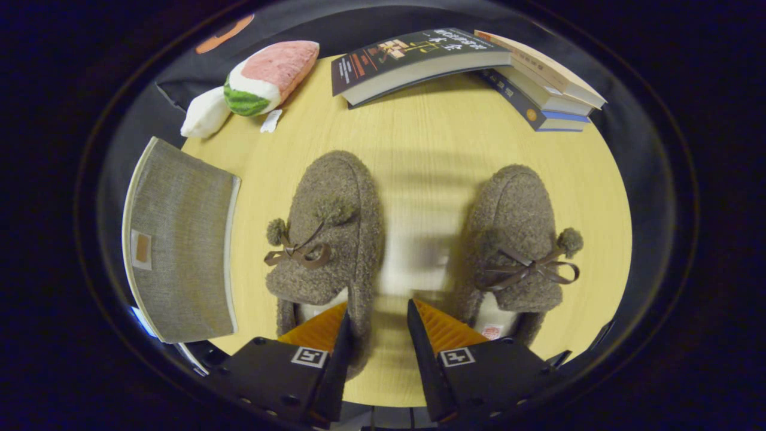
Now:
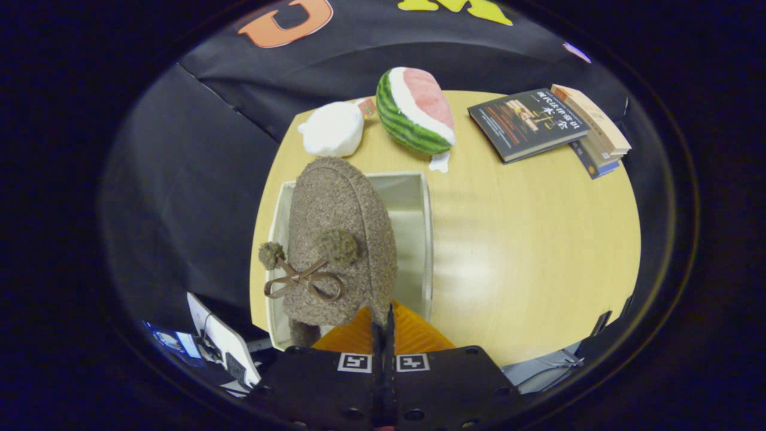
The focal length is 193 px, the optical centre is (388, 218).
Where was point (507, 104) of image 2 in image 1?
[380, 45]
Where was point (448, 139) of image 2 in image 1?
[260, 94]
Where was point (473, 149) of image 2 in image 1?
[318, 101]
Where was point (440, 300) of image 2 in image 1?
[237, 288]
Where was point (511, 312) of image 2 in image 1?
hidden
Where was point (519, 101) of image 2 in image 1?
[398, 40]
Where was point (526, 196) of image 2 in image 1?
[367, 144]
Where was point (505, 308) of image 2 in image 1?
hidden
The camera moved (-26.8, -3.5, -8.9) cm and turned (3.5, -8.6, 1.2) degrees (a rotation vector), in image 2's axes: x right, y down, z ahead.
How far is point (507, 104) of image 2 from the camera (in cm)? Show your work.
In image 1: (380, 45)
Lens distortion: too large to triangulate
Depth ≈ 29.9 cm
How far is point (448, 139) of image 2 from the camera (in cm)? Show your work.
In image 1: (260, 94)
Lens distortion: too large to triangulate
Depth ≈ 29.3 cm
